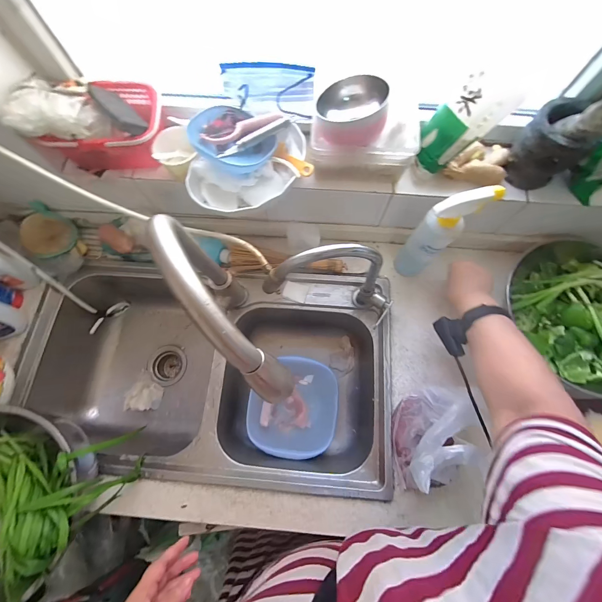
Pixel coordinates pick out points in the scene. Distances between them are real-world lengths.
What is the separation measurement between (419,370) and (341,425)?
24.7 centimetres

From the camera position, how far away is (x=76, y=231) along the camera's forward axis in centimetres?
67.9

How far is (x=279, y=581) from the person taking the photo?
1.162 ft

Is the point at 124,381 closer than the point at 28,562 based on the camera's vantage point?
No

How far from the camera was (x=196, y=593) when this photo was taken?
3.155 feet

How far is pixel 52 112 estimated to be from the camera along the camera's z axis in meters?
0.43

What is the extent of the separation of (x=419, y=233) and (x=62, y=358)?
83.5 cm

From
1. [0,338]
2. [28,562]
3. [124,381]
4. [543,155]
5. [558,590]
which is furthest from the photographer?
[124,381]

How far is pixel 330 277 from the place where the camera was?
0.63 metres

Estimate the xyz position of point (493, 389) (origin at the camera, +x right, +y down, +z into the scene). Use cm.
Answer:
(27.0, 12.3, 39.0)

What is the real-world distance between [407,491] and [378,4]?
99.5cm

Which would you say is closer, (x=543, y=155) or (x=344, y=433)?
(x=543, y=155)

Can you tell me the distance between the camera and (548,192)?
565mm

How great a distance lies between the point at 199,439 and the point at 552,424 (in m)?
0.55

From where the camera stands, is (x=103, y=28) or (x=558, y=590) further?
(x=103, y=28)

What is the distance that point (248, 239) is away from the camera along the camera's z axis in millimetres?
696

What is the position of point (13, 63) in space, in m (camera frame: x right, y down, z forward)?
(-0.468, -0.387, 0.455)

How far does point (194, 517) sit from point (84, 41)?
87.6 cm

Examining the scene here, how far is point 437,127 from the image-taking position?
0.48 meters

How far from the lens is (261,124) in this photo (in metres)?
0.47

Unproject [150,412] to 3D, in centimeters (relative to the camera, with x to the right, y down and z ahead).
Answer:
(-39.2, 29.2, 72.8)

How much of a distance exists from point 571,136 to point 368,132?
30.4 centimetres

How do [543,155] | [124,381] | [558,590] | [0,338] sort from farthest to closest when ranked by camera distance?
[124,381] > [0,338] > [543,155] > [558,590]
